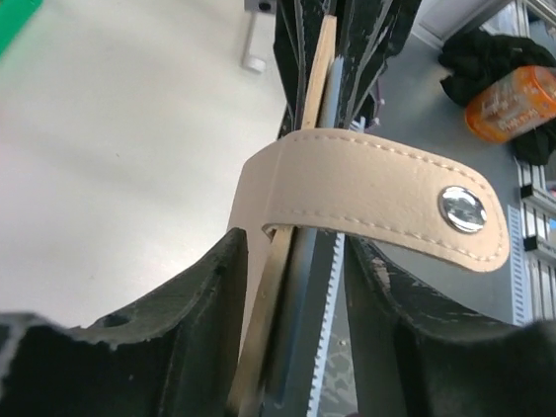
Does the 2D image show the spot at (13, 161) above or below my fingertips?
above
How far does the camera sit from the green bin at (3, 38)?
42.5 cm
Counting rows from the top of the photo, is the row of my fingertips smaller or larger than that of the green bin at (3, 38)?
larger
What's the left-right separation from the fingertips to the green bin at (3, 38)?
29.4 cm left
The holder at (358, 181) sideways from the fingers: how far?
1.6 cm right
